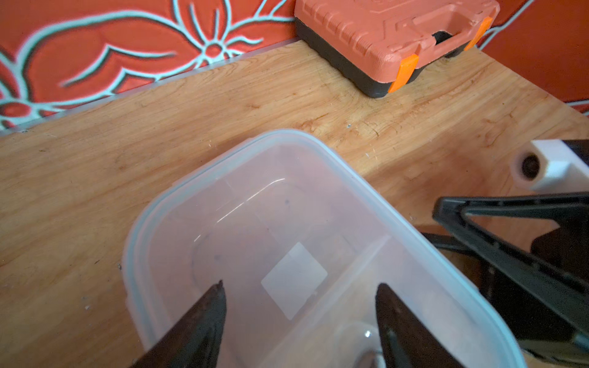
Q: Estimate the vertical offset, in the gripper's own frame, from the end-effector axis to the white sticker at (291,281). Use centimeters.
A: 5.8 centimeters down
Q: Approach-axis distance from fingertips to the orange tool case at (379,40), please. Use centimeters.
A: 22.3 centimeters
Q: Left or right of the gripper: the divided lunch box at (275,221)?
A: left
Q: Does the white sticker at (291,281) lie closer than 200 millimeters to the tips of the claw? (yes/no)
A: yes
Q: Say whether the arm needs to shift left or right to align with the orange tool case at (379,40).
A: right
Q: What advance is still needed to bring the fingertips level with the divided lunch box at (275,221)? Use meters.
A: 0.090 meters
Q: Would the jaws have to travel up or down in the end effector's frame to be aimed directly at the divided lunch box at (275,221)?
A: down
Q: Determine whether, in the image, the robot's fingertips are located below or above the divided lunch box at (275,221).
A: below
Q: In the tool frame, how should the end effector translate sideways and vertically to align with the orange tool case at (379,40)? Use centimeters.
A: 9.6 centimeters right; 11.4 centimeters up
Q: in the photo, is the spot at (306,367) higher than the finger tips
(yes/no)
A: no
